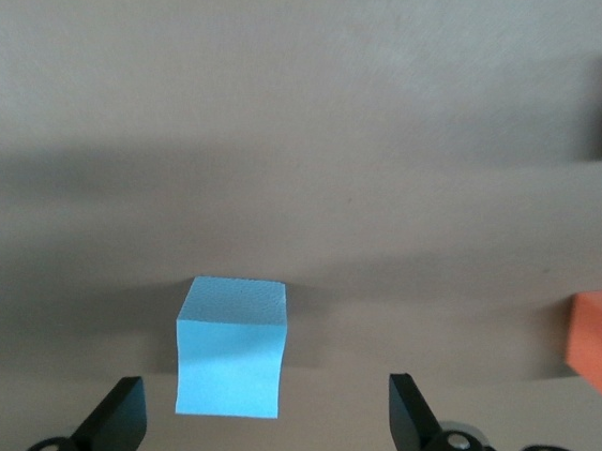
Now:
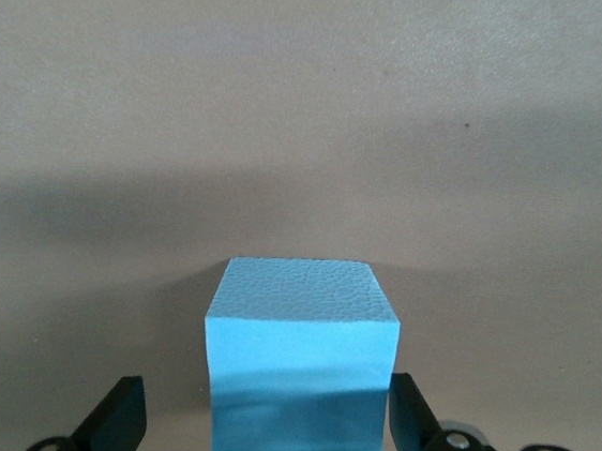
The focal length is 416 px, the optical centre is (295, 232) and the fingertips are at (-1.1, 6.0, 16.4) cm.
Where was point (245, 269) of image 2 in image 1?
[204, 286]
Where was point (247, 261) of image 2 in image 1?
[206, 280]
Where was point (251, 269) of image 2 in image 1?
[207, 286]
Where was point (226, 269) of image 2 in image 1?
[191, 285]
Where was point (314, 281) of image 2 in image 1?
[245, 296]
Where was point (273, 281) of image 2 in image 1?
[220, 295]
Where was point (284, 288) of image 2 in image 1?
[226, 301]
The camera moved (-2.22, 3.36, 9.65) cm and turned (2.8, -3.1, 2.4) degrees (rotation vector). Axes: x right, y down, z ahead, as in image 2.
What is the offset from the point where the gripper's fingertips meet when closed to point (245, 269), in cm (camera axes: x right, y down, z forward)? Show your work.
In image 1: (204, 286)
Lens distortion: small
Corrected for the turn = (204, 286) rotated by (-2.8, 3.1, -2.4) degrees = (229, 309)
Parallax in y = 309 - 269 = 40 px
Pixels from centre = 309 - 232 = 77 px
Depth = (focal length * move down - pixels from centre * move ahead) / parallax = (416 * 3.36 - 77 * 9.65) / 40 = (1397.76 - 743.05) / 40 = 654.71 / 40 = 16.4 cm
Right of the camera = (x - centre x) * depth / focal length = (245 - 295) * 16.4 / 416 = -2.0 cm
Down from the camera = (y - centre y) * depth / focal length = (269 - 232) * 16.4 / 416 = 1.5 cm
From the fingertips = (right, down, depth) - fingertips = (-2.0, 1.5, 16.4) - (-1.1, 6.0, 16.4) = (-0.9, -4.5, 0.0) cm
Between the fingers? no
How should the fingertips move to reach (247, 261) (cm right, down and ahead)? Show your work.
In image 1: (206, 280)
Lens distortion: small
Corrected for the turn = (206, 280) rotated by (-2.8, 3.1, -2.4) degrees = (231, 303)
Parallax in y = 303 - 261 = 42 px
Pixels from centre = 303 - 232 = 71 px
Depth = (focal length * move down - pixels from centre * move ahead) / parallax = (416 * 3.36 - 71 * 9.65) / 42 = (1397.76 - 685.15) / 42 = 712.61 / 42 = 17.0 cm
Right of the camera = (x - centre x) * depth / focal length = (247 - 295) * 17.0 / 416 = -2.0 cm
Down from the camera = (y - centre y) * depth / focal length = (261 - 232) * 17.0 / 416 = 1.2 cm
From the fingertips = (right, down, depth) - fingertips = (-2.0, 1.2, 17.0) - (-1.1, 6.0, 16.4) = (-0.9, -4.8, 0.6) cm
Between the fingers? no
